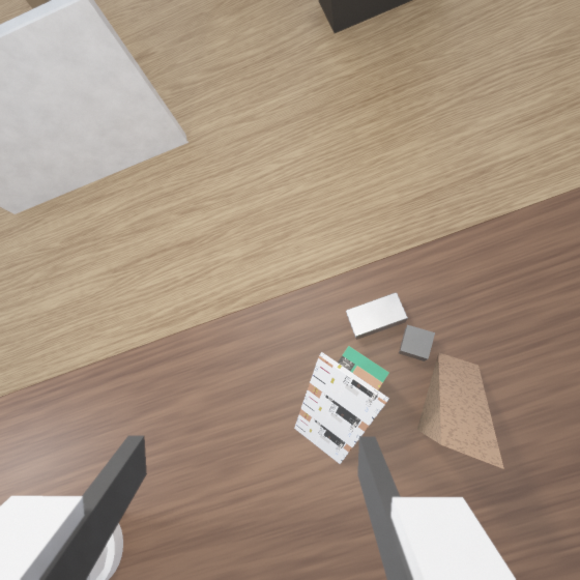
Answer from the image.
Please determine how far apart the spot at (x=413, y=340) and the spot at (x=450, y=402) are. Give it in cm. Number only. 9.4
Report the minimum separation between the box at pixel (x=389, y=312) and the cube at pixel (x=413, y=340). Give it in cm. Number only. 0.8
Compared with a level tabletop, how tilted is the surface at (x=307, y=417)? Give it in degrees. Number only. 60
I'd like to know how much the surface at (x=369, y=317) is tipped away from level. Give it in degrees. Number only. 0
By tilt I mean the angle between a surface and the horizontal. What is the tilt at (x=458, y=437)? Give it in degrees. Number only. 58
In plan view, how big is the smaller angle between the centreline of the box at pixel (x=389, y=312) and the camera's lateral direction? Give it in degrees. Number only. 18
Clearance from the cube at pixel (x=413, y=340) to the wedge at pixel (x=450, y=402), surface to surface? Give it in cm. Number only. 1.3
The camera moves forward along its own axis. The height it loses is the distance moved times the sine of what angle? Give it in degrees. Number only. 70
